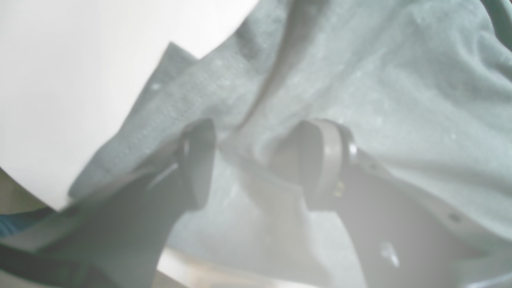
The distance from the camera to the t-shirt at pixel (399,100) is 123 mm.
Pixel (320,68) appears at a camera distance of 111 mm.
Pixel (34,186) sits 112 mm from the camera.
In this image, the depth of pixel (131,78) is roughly 113 mm.
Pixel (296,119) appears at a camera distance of 111 mm.
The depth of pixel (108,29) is 111 mm.
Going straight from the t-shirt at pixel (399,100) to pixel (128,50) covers 151 mm.
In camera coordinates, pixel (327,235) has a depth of 113 mm.
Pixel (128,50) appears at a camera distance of 113 mm.
